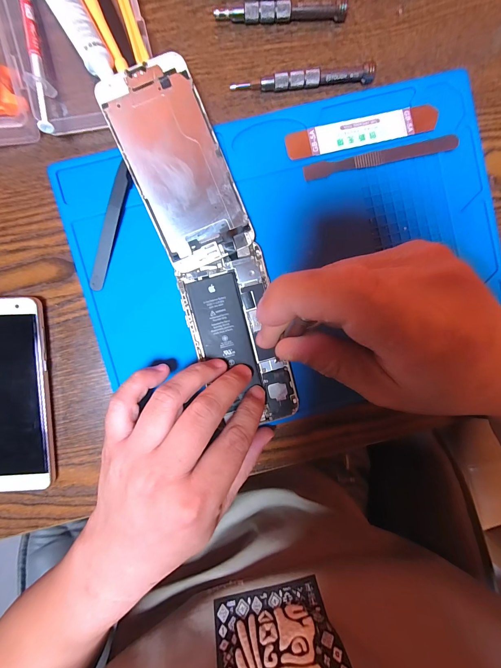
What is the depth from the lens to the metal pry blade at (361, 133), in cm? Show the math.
Opposite edges: (286, 147), (438, 116)
True size parallel to the image plane ≈ 11.7 cm
Apparent size = √((438 − 286)² + (147 − 116)²) = 155 px
Focal length ≈ 280 px
Depth = focal length × true size ÷ apparent size = 280 × 11.7 ÷ 155 = 21.1 cm
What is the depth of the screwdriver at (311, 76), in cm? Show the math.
Opposite edges: (229, 86), (375, 74)
True size parallel to the image plane ≈ 10.8 cm
Apparent size = √((375 − 229)² + (86 − 74)²) = 146 px
Depth = focal length × true size ÷ apparent size = 280 × 10.8 ÷ 146 = 20.7 cm
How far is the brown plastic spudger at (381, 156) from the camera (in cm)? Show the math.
Opposite edges: (303, 174), (459, 140)
True size parallel to the image plane ≈ 12.1 cm
Apparent size = √((459 − 303)² + (174 − 140)²) = 160 px
Depth = focal length × true size ÷ apparent size = 280 × 12.1 ÷ 160 = 21.2 cm
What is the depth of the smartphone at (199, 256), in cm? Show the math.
Opposite edges: (136, 66), (276, 420)
True size parallel to the image plane ≈ 27.8 cm
Apparent size = √((276 − 136)² + (420 − 66)²) = 381 px
Depth = focal length × true size ÷ apparent size = 280 × 27.8 ÷ 381 = 20.4 cm
